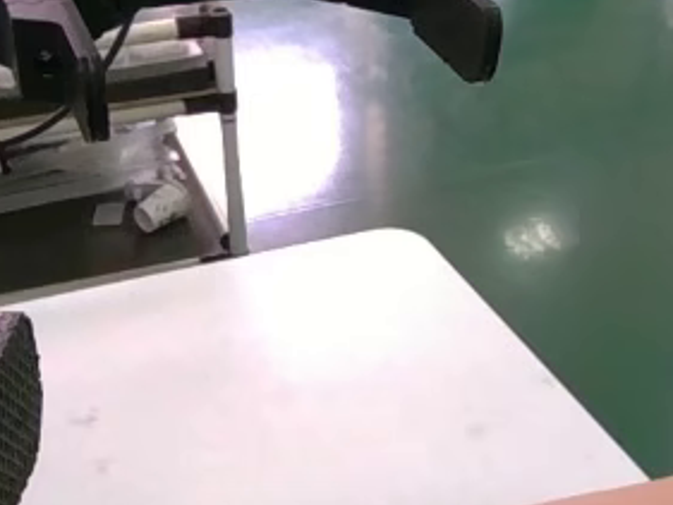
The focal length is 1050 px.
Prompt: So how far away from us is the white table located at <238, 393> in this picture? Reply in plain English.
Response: Looks like 96.0 cm.

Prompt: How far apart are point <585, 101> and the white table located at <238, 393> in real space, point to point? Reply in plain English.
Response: 234.4 cm or so.

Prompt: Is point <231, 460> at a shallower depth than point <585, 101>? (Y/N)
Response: Y

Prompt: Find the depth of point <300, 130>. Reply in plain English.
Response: Around 297.4 cm.

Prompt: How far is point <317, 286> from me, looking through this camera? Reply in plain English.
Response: 110.3 cm, roughly.

